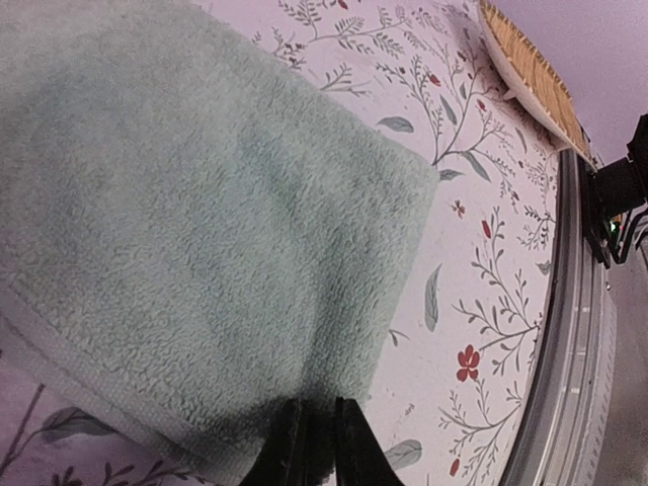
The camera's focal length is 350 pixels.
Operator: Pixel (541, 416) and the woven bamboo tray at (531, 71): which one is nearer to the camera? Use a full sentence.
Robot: In the comparison between pixel (541, 416) and the woven bamboo tray at (531, 71), the closer to the camera is pixel (541, 416).
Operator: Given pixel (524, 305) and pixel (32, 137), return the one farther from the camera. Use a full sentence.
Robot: From the camera's viewpoint, the farther of pixel (524, 305) and pixel (32, 137) is pixel (524, 305).
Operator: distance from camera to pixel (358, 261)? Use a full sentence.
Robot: The scene depth at pixel (358, 261) is 5 in.
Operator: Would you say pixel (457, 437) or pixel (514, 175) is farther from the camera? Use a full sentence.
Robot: Of pixel (457, 437) and pixel (514, 175), the one with the larger depth is pixel (514, 175).
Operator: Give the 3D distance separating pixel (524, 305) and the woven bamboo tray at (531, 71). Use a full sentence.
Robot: The direct distance between pixel (524, 305) and the woven bamboo tray at (531, 71) works out to 12 in.
